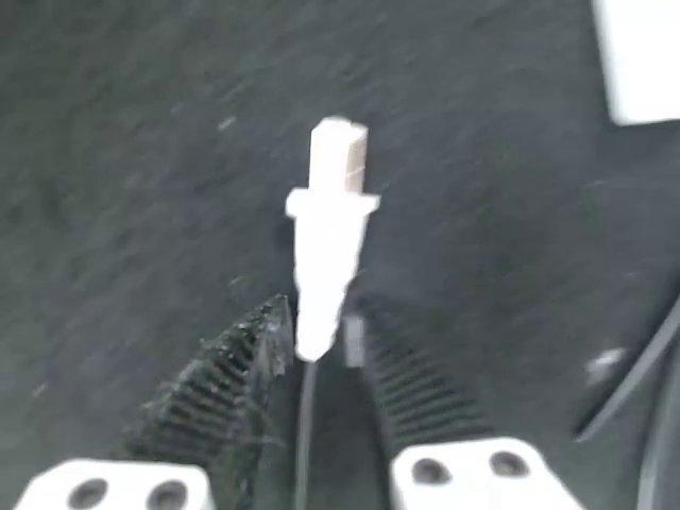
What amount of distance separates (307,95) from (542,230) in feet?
0.239

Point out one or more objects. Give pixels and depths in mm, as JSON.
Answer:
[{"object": "white two-prong plug", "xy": [327, 227], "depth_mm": 111}]

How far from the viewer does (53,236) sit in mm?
104

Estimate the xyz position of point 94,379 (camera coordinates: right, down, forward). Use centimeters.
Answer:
(-5.6, 3.1, 11.3)

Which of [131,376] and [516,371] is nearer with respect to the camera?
[131,376]

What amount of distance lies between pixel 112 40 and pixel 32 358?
0.071 meters

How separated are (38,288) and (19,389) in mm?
25

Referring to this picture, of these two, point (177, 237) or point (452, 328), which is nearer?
point (177, 237)

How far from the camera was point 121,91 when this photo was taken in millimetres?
100

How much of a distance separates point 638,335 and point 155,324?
0.140 meters

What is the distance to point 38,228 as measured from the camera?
0.337 feet

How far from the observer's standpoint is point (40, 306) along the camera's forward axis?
0.106 meters

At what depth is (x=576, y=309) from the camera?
141 mm

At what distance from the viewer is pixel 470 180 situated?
123 millimetres

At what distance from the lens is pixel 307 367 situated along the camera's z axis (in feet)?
0.413

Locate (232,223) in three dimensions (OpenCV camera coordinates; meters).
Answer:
(-0.024, -0.006, 0.112)

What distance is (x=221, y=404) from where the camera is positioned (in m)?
0.088

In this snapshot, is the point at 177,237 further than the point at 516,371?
No
